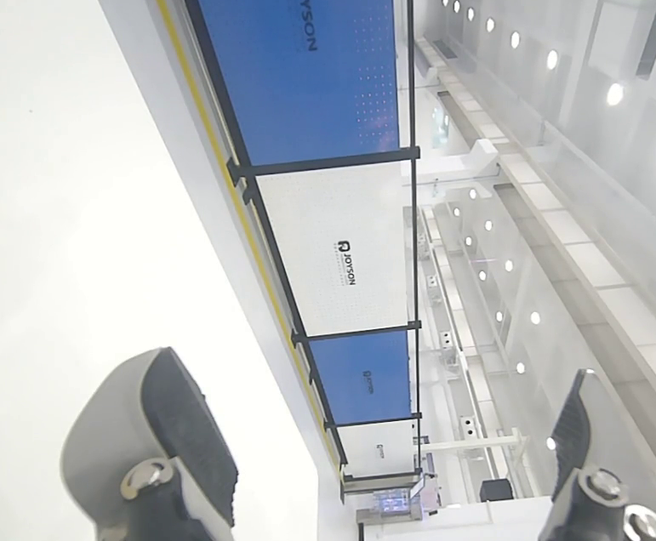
The direct distance between the surface at (119, 152) and the surface at (22, 490) works out to 0.26 m.
The photo places the surface at (190, 145) at a depth of 1.81 m.
The range from the camera to the surface at (622, 242) is 3.67 m.
The Euclidean distance from the surface at (190, 145) to the surface at (622, 242) measures 4.09 m.
